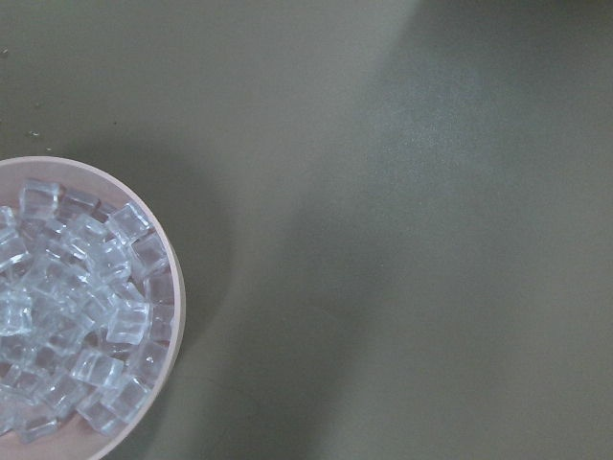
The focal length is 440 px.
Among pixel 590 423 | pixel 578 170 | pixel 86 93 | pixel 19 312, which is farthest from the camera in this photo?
pixel 86 93

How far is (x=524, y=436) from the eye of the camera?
33.4cm

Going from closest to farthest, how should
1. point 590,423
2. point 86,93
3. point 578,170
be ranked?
point 590,423 < point 578,170 < point 86,93

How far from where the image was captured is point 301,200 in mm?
374

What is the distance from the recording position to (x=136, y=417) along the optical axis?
0.26 m

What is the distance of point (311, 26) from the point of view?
0.41 m

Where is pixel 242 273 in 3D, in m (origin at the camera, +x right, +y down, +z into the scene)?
(-0.053, 0.037, 0.364)

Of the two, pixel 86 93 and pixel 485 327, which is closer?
pixel 485 327

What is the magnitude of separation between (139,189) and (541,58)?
371 mm

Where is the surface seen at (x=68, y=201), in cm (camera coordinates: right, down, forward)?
(-17.1, -1.9, 31.7)

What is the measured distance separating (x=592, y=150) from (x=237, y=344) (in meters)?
0.34

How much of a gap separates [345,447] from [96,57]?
1.308 ft

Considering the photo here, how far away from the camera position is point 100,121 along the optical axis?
0.40 meters

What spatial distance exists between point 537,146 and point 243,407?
1.062 feet

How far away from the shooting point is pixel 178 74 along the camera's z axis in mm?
400

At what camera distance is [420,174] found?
375 mm

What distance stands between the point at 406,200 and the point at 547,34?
202 mm

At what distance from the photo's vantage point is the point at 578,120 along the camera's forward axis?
379 millimetres

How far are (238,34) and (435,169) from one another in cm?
21.6

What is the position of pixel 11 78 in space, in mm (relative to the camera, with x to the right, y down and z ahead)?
(-273, -139, 406)

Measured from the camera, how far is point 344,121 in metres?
0.39

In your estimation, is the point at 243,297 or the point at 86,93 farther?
the point at 86,93

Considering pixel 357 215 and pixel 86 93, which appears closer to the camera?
pixel 357 215
